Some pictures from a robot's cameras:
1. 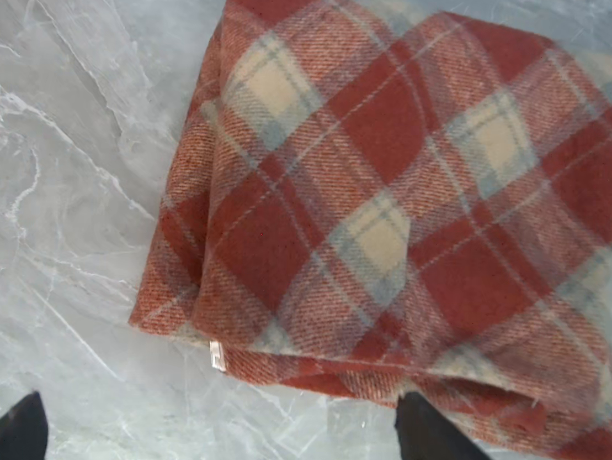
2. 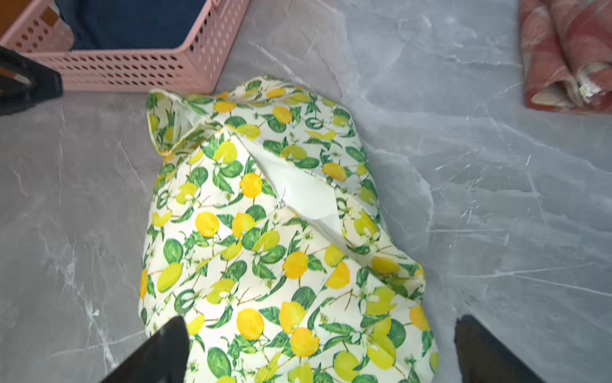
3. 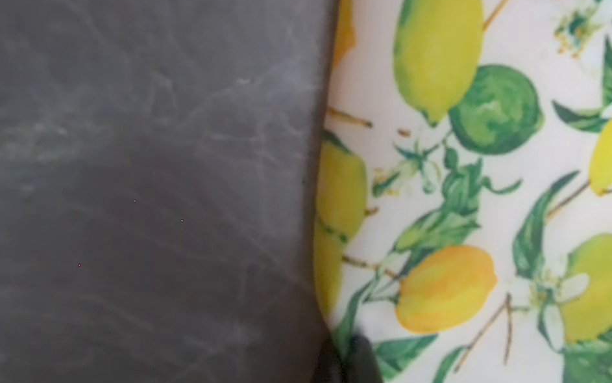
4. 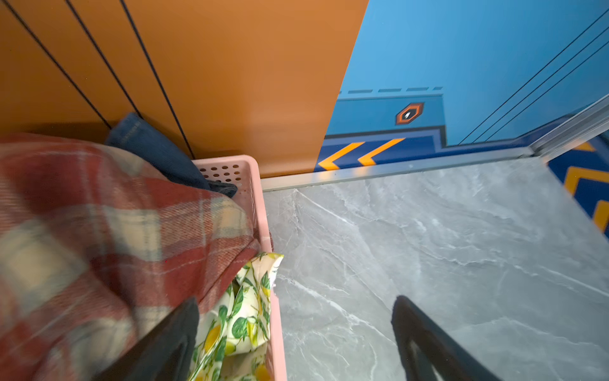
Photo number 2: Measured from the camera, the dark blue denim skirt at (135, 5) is 44.2 centimetres away.
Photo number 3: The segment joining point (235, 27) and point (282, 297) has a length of 5.2 centimetres.
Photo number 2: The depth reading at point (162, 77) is 39.2 centimetres.
